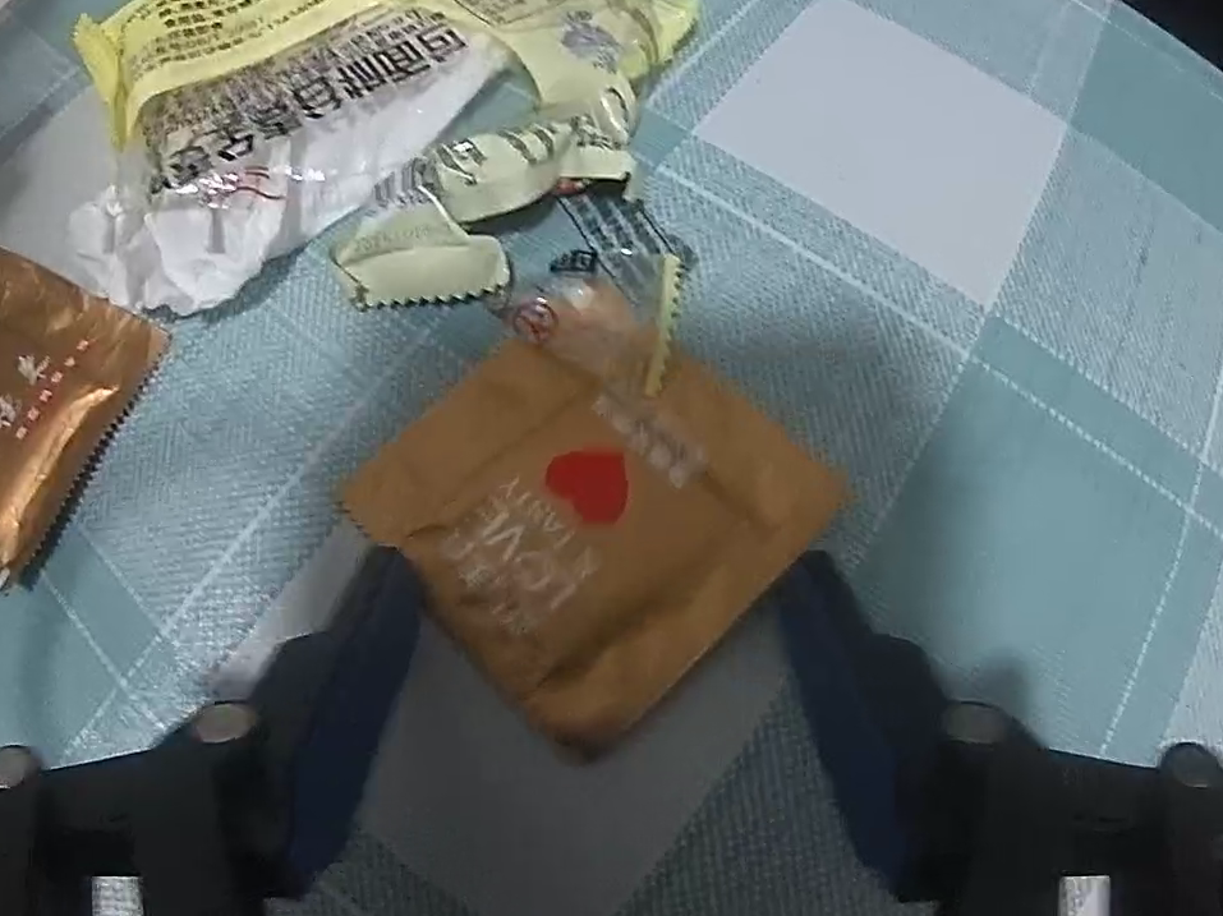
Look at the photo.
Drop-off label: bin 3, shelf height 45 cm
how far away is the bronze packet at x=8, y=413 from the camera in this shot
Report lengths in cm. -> 12.5
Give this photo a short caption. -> Gripper at a heart-print packet
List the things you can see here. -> There is a brown packet with a red heart, a shiny bronze packet, crumpled yellow and clear wrappers, a checked cloth and a dark gripper.
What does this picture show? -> A dark two-fingered gripper is positioned around a brown packet with a red heart on a checked cloth, with other wrappers nearby.
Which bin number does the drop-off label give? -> The label gives bin 3.
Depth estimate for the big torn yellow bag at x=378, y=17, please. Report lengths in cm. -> 15.4
